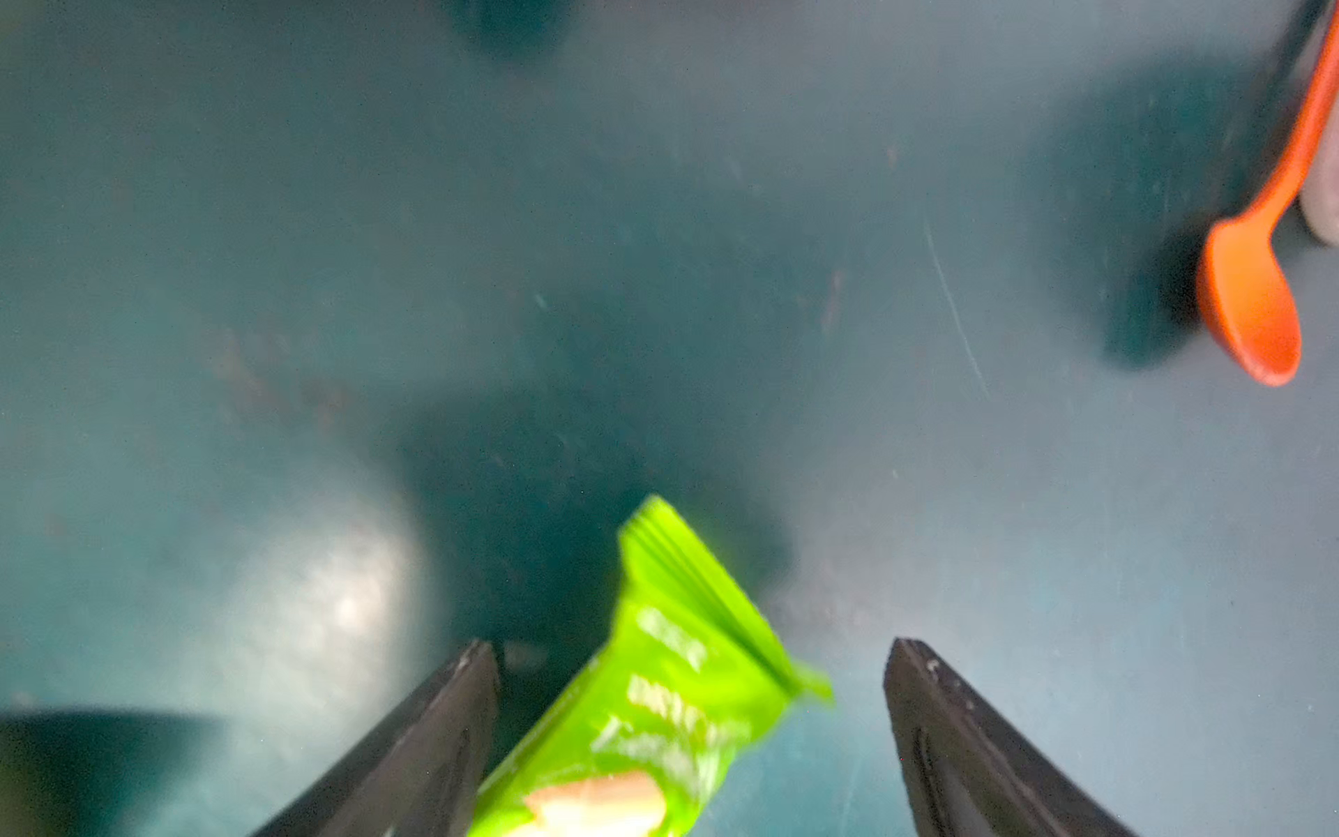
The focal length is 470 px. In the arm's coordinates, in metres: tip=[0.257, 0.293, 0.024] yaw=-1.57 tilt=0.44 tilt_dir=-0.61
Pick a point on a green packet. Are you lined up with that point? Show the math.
Green packet: at (690, 681)
Where the gripper would land: (682, 677)
Gap right in the image ≈ 0.000 m
Gap up in the image ≈ 0.003 m
Image right, in the arm's axes = (cos(yaw), sin(yaw)) = (cos(-1.57), sin(-1.57)) = (0.001, -1.000)
Image up, in the arm's axes = (-sin(yaw), cos(yaw)) = (1.000, 0.001)
Move = gap right × image right + gap up × image up = 0.000 × (0.001, -1.000) + 0.003 × (1.000, 0.001) = (0.003, 0.000) m
Target = tip + move = (0.257, 0.293) + (0.003, 0.000) = (0.260, 0.293) m
Distance to move = √(0.003² + 0.000²) = 0.003 m
Lined up (within 0.02 m)? 0.003 < 0.02, so yes
